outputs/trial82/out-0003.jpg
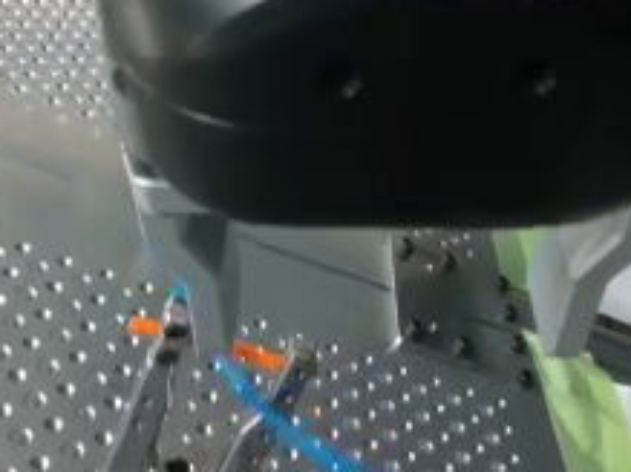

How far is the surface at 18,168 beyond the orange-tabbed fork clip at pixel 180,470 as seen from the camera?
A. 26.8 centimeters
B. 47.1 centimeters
A

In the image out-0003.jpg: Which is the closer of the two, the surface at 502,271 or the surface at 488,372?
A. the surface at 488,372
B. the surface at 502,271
A

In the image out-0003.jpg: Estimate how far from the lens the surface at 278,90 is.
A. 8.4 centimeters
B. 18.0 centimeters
A

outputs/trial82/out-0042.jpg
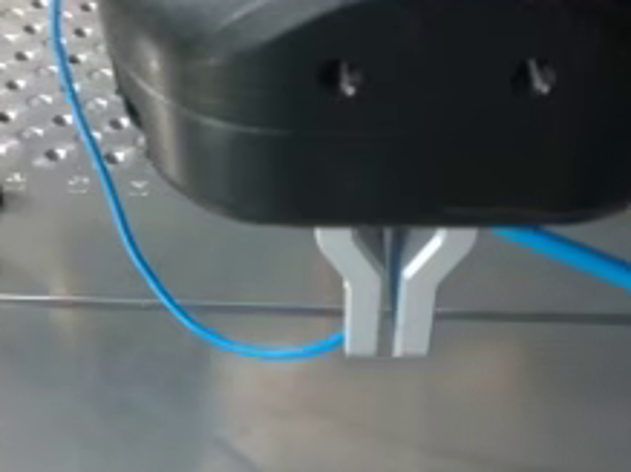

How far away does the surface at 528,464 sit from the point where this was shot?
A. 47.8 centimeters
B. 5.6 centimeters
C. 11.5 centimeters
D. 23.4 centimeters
D

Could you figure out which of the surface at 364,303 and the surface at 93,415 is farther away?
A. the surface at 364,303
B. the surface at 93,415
B

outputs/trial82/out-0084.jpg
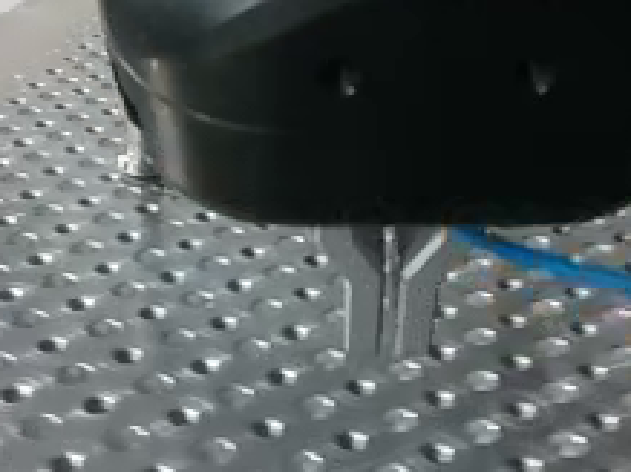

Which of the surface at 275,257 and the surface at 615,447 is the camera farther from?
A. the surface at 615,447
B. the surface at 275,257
B

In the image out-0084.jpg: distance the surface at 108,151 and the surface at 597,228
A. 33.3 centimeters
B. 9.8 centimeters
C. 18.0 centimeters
C

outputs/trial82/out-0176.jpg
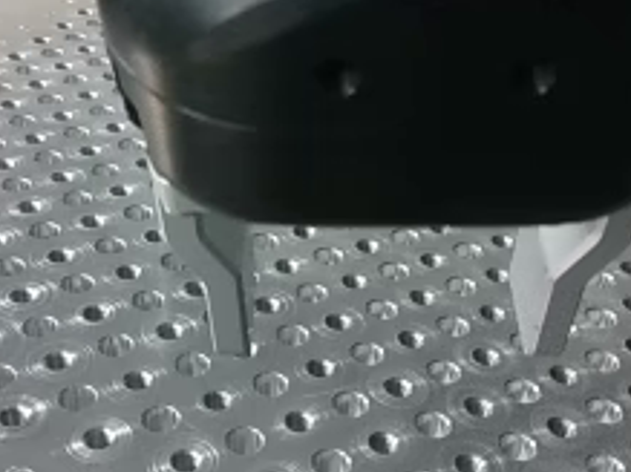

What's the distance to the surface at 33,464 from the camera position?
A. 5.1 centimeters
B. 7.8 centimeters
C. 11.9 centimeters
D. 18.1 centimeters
D

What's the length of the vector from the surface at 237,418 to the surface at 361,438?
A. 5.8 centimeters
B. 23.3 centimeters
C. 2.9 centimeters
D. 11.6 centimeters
C

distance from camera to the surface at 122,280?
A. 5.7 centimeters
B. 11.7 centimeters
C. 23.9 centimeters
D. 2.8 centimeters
C

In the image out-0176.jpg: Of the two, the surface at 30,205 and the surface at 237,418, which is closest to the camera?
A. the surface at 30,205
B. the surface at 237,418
B

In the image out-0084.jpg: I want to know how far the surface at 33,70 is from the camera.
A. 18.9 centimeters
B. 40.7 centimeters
B

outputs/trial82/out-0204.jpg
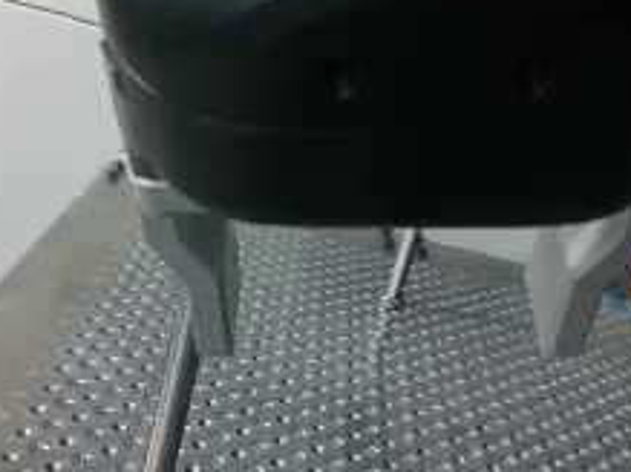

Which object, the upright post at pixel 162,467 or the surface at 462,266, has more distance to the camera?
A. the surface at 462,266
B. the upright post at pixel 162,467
A

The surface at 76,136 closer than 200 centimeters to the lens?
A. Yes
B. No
A

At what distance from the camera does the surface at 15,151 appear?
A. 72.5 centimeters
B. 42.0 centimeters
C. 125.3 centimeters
C

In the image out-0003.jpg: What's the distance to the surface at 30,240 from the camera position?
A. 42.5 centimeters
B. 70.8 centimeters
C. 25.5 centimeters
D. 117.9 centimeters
A

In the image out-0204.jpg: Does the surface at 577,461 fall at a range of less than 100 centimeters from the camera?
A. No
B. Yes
B

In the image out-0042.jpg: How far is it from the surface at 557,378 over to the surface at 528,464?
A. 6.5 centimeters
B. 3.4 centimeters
B

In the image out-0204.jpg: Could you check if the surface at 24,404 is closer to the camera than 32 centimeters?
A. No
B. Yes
A

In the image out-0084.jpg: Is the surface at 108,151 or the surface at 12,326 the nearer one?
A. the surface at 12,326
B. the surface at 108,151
A

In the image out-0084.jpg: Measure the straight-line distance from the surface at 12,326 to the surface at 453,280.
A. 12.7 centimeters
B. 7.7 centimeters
A

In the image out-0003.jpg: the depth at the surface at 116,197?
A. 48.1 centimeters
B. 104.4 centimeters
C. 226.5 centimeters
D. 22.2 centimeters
A

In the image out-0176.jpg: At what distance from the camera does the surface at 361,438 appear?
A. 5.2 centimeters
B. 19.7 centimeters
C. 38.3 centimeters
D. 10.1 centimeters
B

